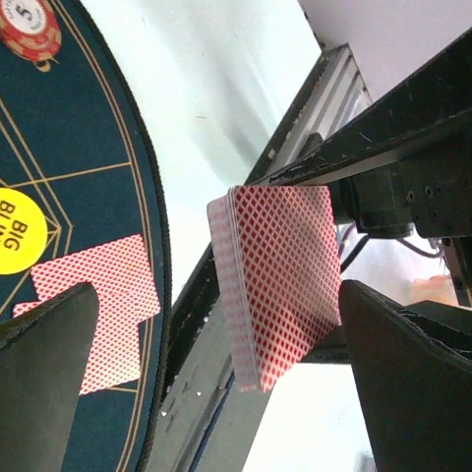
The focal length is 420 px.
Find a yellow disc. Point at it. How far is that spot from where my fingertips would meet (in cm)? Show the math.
Where the fingertips would meet: pixel (213, 287), depth ≈ 14.9 cm
Yellow disc: pixel (1, 223), depth ≈ 24.2 cm
Ahead = object depth - fingertip depth = 24.2 - 14.9 = 9.3 cm
Right of the fingertips ≈ -12.4 cm
Down from the fingertips ≈ -2.5 cm
Distance = sqrt(ahead^2 + right^2 + down^2) = sqrt(9.3^2 + (-12.4)^2 + (-2.5)^2) = 15.7 cm
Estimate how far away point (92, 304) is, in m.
0.144
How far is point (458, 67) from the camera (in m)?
0.115
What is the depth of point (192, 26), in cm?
39.6
